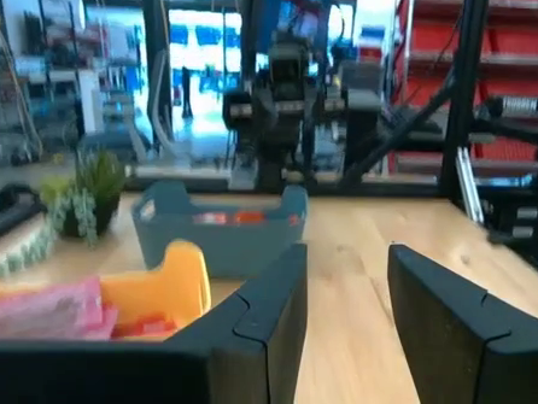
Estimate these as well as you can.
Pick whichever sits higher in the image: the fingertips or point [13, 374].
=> the fingertips
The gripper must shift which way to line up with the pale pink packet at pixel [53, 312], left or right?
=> left
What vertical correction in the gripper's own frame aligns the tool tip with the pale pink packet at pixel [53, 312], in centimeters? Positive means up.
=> -15
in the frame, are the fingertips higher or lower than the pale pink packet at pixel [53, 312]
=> higher
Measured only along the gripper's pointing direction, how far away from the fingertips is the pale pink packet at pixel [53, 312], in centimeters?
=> 17
